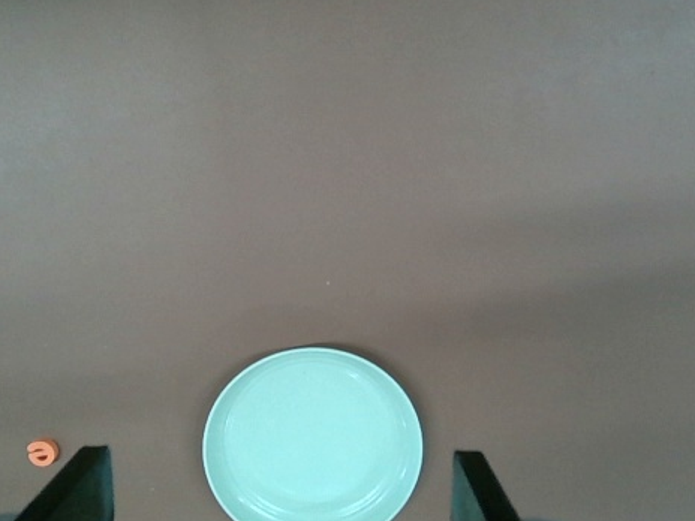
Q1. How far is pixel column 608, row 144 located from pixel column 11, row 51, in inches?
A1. 20.4 in.

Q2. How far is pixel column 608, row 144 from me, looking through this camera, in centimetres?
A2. 50.7 cm.

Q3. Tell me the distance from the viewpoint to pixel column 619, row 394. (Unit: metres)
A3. 0.549 m.

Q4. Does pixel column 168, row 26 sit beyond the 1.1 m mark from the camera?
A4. No.

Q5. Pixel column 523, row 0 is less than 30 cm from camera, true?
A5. No.

